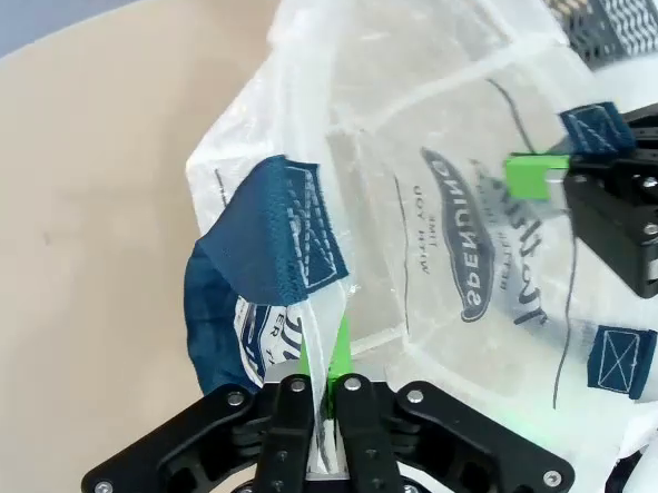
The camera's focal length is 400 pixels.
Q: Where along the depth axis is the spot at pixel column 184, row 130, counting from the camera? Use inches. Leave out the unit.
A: 13.9
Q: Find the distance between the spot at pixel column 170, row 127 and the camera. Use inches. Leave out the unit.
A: 13.7
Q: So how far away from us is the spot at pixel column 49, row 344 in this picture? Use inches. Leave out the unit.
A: 12.2
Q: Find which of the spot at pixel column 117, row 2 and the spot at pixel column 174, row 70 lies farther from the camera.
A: spot at pixel column 117, row 2
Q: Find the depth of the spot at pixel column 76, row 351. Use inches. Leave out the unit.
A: 12.6
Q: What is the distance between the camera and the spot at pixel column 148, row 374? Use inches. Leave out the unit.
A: 13.6
